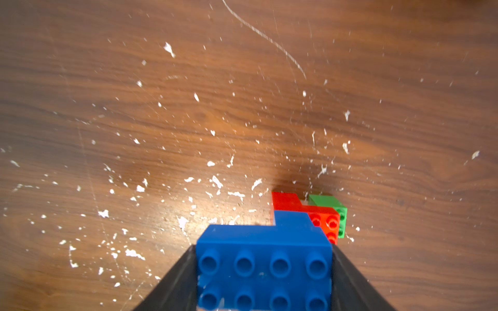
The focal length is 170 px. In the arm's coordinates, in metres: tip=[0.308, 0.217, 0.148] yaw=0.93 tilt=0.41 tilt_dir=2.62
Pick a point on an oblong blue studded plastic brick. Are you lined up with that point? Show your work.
Oblong blue studded plastic brick: at (244, 259)
Going straight down, the gripper lands at: (258, 256)
Gap right in the image ~ -0.005 m
Gap up in the image ~ 0.009 m
Image right, in the arm's axes = (cos(yaw), sin(yaw)) = (cos(0.93), sin(0.93)) = (0.598, 0.802)
Image up, in the arm's axes = (-sin(yaw), cos(yaw)) = (-0.802, 0.598)
Move = gap right * image right + gap up * image up = -0.005 * (0.598, 0.802) + 0.009 * (-0.802, 0.598) = (-0.010, 0.001) m
Goal = tip + move = (0.308, 0.217) + (-0.010, 0.001) = (0.298, 0.218) m
Distance to move = sqrt((-0.010)**2 + 0.001**2) = 0.010 m
Lined up (within 0.02 m)? 0.010 < 0.02, so yes
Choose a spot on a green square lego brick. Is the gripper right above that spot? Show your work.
Green square lego brick: at (325, 201)
Going straight down, the gripper lands at: (258, 256)
Gap right in the image ~ 0.074 m
Gap up in the image ~ -0.004 m
Image right, in the arm's axes = (cos(yaw), sin(yaw)) = (cos(0.93), sin(0.93)) = (0.598, 0.802)
Image up, in the arm's axes = (-sin(yaw), cos(yaw)) = (-0.802, 0.598)
Move = gap right * image right + gap up * image up = 0.074 * (0.598, 0.802) + (-0.004) * (-0.802, 0.598) = (0.047, 0.057) m
Goal = tip + move = (0.308, 0.217) + (0.047, 0.057) = (0.355, 0.274) m
Distance to move = sqrt(0.047**2 + 0.057**2) = 0.074 m
Lined up (within 0.02 m)? 0.074 >= 0.02, so no
